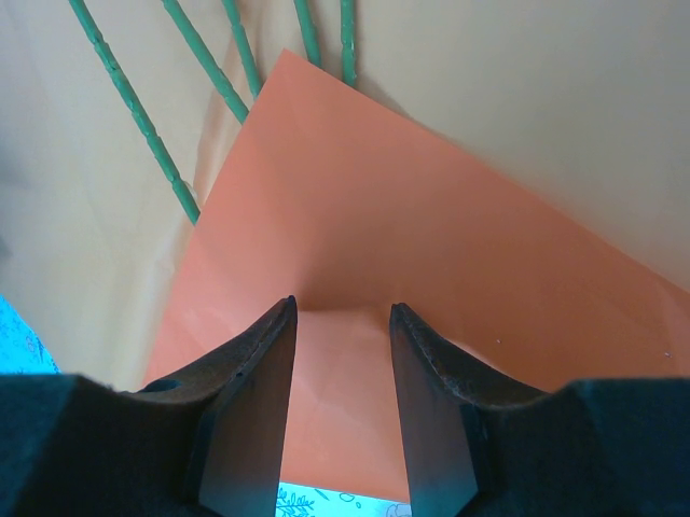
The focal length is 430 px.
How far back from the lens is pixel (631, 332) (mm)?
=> 125 millimetres
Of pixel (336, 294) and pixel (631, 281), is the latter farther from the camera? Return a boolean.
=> false
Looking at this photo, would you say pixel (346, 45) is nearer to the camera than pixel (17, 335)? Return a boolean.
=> true
